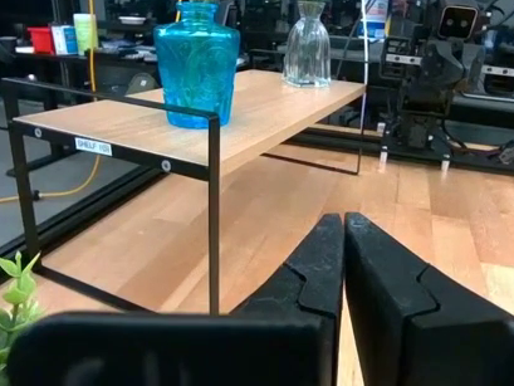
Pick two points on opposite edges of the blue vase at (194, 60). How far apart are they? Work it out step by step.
Physical span: about 6.2 cm
Endpoints: (157, 56), (235, 66)
Span in pixels = sqrt((235 - 157)^2 + (66 - 56)^2) = 79 px
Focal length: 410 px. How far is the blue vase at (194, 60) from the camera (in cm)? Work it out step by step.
Distance from the camera = focal length * physical span / span in pixels = 410 * 6.2 / 79 = 32.2 cm
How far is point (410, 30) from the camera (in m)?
0.566
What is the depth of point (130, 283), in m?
0.379
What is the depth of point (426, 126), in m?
0.723
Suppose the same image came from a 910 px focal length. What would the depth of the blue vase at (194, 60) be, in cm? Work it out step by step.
Distance from the camera = focal length * physical span / span in pixels = 910 * 6.2 / 79 = 71.4 cm
